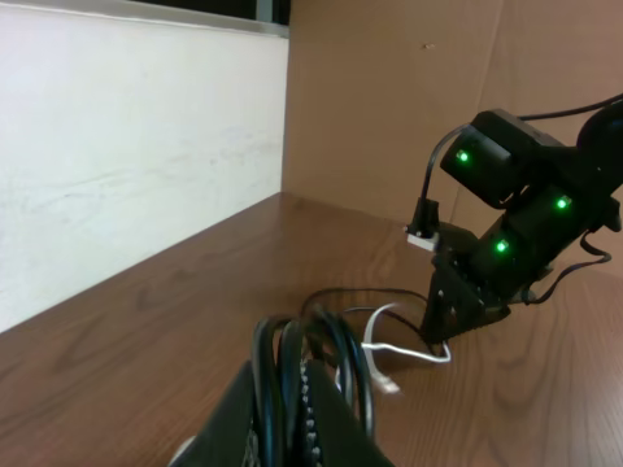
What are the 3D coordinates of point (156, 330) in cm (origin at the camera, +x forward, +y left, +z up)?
(51.8, 19.5, -12.2)

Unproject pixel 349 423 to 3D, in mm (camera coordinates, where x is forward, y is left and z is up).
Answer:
(66, -6, -30)

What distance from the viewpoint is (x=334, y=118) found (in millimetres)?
934

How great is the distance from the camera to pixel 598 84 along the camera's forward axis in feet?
2.385

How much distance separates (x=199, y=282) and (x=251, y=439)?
59.4 cm

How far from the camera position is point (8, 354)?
0.444 m

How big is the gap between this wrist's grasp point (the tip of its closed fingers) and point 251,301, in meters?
0.519

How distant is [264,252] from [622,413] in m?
0.533

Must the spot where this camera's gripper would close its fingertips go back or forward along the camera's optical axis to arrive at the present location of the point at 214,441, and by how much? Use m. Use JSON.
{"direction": "back", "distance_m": 0.035}

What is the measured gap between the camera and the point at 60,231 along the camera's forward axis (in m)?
0.515

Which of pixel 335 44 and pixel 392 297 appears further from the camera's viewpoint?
pixel 335 44

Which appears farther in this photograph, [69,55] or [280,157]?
[280,157]

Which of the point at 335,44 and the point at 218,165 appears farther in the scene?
the point at 335,44

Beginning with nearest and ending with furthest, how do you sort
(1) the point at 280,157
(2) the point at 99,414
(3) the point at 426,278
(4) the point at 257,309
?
(2) the point at 99,414, (4) the point at 257,309, (3) the point at 426,278, (1) the point at 280,157

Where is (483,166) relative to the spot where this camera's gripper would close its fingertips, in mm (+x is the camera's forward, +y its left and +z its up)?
(263, -149, 89)

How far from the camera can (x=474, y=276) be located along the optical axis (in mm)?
389

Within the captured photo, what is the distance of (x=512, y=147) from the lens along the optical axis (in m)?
0.350

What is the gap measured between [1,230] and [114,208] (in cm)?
16.0

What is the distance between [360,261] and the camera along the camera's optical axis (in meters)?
0.766

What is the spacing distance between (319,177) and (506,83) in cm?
42.0

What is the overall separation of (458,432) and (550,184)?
0.850 ft

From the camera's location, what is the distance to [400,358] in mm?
530

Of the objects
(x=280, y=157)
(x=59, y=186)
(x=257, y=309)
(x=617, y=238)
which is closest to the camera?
(x=59, y=186)

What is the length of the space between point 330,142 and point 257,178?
183mm

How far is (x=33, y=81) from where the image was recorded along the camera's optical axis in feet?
1.437

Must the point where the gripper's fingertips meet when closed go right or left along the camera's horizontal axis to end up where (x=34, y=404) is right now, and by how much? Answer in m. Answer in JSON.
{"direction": "left", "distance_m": 0.263}

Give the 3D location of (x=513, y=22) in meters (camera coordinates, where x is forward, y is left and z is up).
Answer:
(0.744, -0.346, 0.363)
